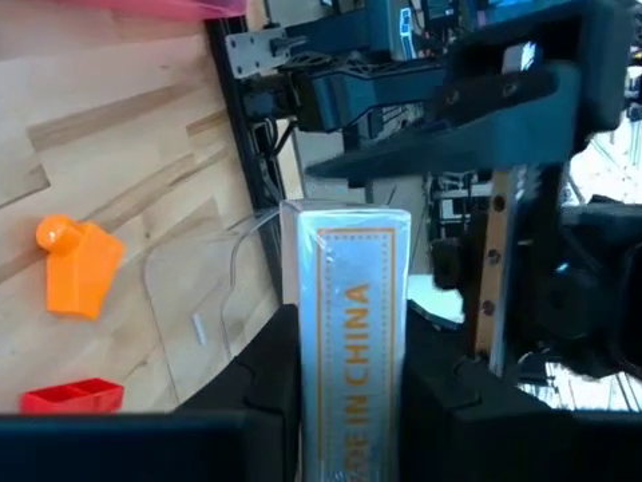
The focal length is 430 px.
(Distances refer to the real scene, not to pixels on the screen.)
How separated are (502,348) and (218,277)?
1.300ft

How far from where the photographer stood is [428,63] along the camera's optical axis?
0.460m

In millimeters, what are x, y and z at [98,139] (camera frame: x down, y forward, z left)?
(-85, 351, 187)

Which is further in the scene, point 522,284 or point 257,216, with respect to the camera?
point 257,216

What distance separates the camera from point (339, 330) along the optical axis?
72 mm

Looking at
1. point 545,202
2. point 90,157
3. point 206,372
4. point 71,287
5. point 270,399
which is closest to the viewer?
point 270,399

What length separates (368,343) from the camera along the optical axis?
72mm

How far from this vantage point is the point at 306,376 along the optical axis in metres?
0.073

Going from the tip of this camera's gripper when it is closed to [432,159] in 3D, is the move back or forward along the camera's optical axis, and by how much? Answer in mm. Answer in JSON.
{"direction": "forward", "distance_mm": 21}

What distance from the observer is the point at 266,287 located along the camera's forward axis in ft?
2.090

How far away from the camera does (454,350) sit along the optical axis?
79 millimetres

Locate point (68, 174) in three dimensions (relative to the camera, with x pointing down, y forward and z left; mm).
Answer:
(-51, 324, 196)

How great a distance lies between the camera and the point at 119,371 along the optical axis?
1.199ft

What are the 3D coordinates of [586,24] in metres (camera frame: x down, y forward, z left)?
(-0.064, 0.133, -0.079)

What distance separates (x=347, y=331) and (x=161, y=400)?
0.404m

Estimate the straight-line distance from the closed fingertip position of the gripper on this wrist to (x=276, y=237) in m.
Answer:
0.525

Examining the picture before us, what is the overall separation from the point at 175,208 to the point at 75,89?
5.87 inches

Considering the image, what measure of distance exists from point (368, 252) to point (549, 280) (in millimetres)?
119

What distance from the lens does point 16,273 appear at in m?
0.283

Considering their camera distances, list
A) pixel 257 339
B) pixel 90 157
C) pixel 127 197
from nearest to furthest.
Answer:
1. pixel 257 339
2. pixel 90 157
3. pixel 127 197

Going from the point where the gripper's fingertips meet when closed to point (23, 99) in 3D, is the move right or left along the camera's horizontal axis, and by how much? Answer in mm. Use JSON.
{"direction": "left", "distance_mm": 213}

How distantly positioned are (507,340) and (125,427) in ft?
0.551

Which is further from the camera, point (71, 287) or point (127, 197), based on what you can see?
point (127, 197)

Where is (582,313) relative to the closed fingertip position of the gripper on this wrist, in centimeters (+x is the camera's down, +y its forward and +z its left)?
(0.5, 4.5, -8.7)

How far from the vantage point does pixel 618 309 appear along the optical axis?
157 mm

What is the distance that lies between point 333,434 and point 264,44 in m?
0.589
